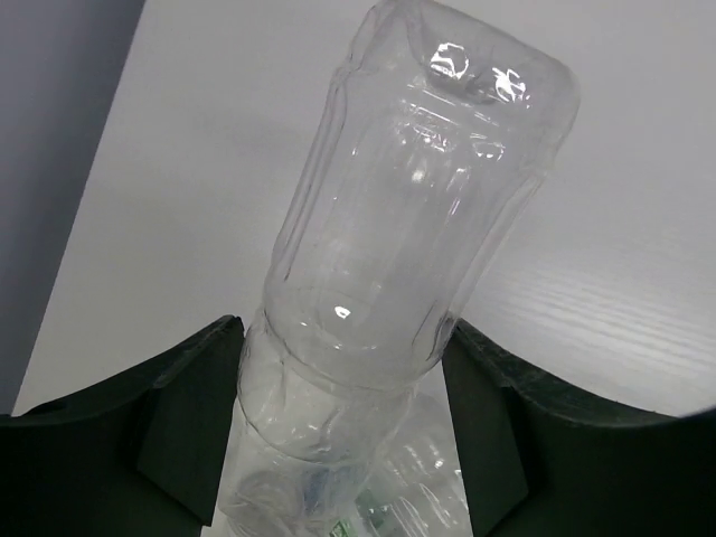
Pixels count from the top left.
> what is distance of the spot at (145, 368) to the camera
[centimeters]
Approximately 9.7 cm.
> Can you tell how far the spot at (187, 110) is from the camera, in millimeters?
Somewhere near 309 mm.
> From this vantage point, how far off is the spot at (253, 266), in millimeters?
It's 304 mm away.
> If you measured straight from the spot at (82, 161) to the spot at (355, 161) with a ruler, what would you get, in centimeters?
Straight line: 24.4 cm.
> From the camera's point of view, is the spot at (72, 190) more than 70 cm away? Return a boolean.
false
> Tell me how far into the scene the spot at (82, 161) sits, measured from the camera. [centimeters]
Its depth is about 32.7 cm.
